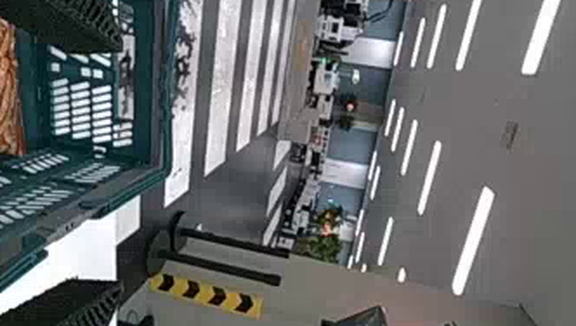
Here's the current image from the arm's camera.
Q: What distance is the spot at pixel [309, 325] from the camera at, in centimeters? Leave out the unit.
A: 246.3
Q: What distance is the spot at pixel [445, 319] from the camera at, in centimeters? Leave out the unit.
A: 267.1
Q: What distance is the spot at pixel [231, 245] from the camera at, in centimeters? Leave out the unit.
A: 284.6
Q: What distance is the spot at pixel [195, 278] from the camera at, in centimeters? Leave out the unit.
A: 265.9
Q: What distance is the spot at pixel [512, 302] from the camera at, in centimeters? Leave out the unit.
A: 313.6
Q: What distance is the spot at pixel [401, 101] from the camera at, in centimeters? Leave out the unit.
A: 1082.7
